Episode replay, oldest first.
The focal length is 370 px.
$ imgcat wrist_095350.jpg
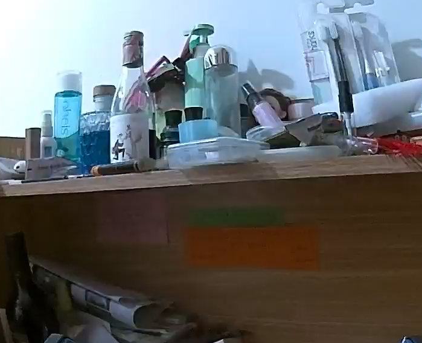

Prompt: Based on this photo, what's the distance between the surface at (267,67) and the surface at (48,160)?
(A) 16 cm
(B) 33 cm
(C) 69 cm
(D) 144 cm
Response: (B) 33 cm

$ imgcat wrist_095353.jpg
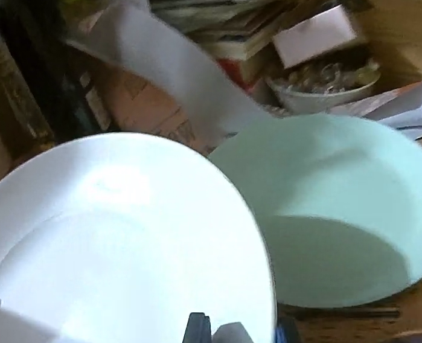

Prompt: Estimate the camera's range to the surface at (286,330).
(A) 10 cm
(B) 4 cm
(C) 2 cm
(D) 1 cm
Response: (A) 10 cm

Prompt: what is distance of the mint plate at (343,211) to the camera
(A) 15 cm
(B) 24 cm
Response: (B) 24 cm

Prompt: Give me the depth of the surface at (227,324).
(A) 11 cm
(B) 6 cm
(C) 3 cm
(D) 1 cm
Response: (A) 11 cm

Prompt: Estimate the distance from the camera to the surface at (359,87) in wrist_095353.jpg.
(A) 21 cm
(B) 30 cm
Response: (B) 30 cm

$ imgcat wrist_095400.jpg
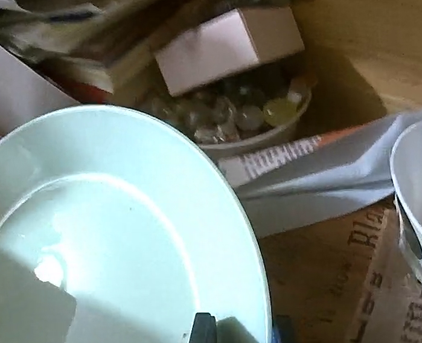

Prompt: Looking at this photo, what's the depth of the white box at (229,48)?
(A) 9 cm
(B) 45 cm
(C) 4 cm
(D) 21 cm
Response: (D) 21 cm

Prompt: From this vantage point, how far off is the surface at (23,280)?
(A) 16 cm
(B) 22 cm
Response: (A) 16 cm

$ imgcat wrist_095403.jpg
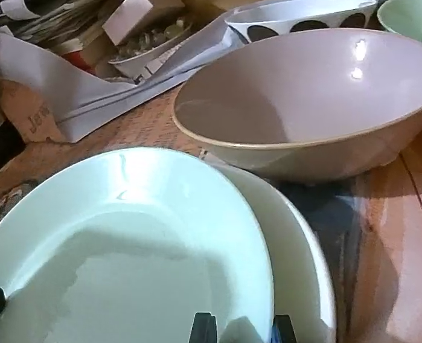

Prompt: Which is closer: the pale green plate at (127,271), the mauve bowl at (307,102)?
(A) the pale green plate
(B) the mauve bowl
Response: (A) the pale green plate

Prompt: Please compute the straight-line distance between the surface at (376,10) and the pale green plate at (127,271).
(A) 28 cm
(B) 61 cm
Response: (A) 28 cm

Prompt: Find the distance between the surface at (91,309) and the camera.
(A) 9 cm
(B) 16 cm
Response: (B) 16 cm

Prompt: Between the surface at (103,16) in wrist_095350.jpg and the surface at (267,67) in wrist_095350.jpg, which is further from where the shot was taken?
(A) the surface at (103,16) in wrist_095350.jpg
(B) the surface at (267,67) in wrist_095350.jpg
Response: (A) the surface at (103,16) in wrist_095350.jpg

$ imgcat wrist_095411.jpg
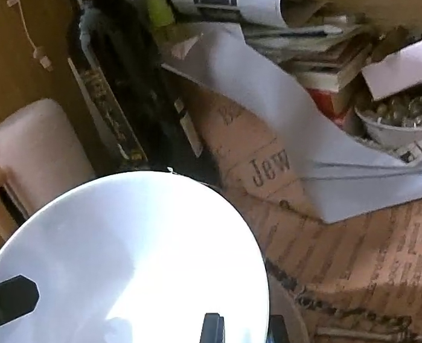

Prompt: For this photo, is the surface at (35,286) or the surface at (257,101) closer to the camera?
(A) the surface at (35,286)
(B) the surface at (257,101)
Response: (A) the surface at (35,286)

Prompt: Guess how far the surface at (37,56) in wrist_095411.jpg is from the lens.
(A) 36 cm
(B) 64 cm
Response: (A) 36 cm

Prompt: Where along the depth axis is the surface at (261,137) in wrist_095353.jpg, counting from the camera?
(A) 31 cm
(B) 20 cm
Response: (A) 31 cm

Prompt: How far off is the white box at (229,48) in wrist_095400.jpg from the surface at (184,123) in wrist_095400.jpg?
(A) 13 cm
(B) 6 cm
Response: (B) 6 cm

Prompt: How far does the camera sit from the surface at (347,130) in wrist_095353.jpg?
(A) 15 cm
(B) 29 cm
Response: (B) 29 cm

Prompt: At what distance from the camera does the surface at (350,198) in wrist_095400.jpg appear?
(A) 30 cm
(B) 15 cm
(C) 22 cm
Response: (C) 22 cm

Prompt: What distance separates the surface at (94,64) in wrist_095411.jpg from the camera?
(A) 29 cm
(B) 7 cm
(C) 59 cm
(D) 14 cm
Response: (A) 29 cm

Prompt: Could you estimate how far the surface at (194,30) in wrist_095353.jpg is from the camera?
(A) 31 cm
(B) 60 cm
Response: (A) 31 cm

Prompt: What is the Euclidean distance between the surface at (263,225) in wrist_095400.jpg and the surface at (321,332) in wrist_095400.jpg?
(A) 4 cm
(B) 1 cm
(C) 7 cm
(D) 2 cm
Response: (C) 7 cm

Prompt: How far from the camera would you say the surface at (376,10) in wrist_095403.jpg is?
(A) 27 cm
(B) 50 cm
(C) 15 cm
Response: (A) 27 cm

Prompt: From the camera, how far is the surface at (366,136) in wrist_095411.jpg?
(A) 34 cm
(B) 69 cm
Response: (A) 34 cm

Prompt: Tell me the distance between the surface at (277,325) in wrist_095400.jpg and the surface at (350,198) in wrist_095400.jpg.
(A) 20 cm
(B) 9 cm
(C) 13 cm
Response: (C) 13 cm

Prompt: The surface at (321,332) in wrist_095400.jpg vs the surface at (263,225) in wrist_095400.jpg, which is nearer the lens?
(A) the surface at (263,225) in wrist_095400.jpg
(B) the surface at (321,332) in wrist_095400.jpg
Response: (B) the surface at (321,332) in wrist_095400.jpg

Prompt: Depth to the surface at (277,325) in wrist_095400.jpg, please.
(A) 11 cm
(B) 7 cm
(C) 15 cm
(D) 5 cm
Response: (A) 11 cm

